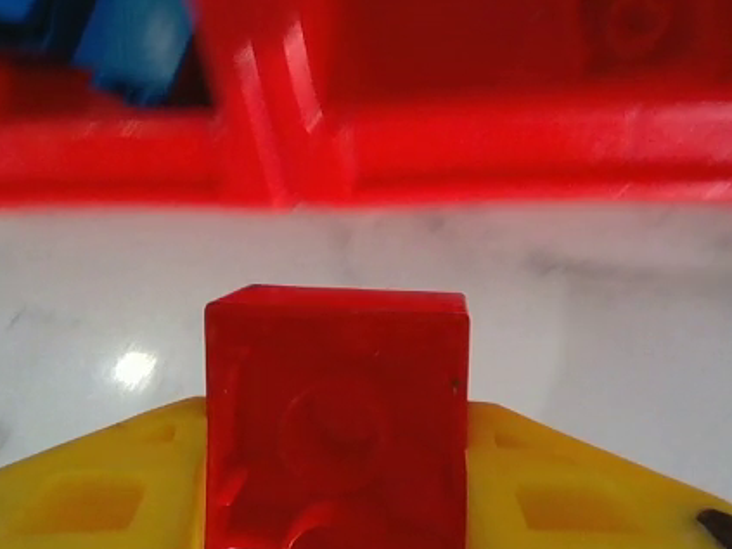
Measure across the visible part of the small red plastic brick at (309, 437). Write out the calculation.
Real size ≈ 2.8 cm
Edges: (210, 437), (464, 437)
Size in the image = 464 − 210 = 254 px
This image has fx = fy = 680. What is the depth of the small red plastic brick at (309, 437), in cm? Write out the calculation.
Depth = focal length × real size ÷ size in the image = 680 × 2.8 ÷ 254 = 7.5 cm
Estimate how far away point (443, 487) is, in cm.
6.9
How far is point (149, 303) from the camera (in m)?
0.201
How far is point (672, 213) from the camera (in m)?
0.173
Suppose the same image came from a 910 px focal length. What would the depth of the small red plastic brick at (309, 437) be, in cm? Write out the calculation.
Depth = focal length × real size ÷ size in the image = 910 × 2.8 ÷ 254 = 10.0 cm
